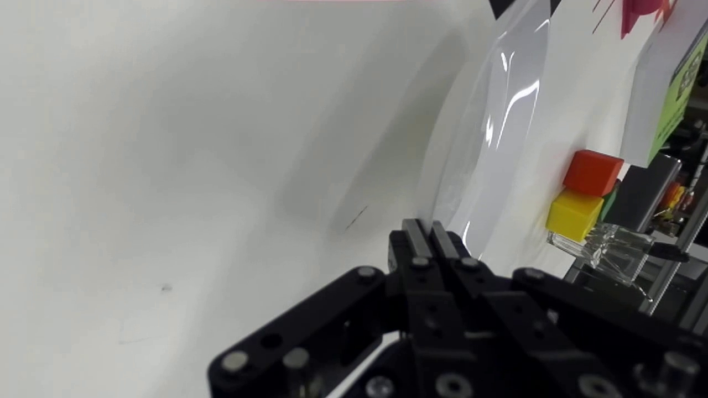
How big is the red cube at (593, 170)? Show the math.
Real size ≈ 5.6 cm
Edge pixels: (586, 194), (599, 153)
Size in pixels = sqrt((599 - 586)^2 + (194 - 153)^2) = 43 px
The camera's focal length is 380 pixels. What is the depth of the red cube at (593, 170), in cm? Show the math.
Distance = focal length * real size / size in pixels = 380 * 5.6 / 43 = 49.5 cm
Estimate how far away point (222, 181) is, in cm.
16.2
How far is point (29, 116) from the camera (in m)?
0.111
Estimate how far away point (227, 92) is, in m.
0.148
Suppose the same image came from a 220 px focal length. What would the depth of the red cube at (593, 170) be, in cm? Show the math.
Distance = focal length * real size / size in pixels = 220 * 5.6 / 43 = 28.7 cm
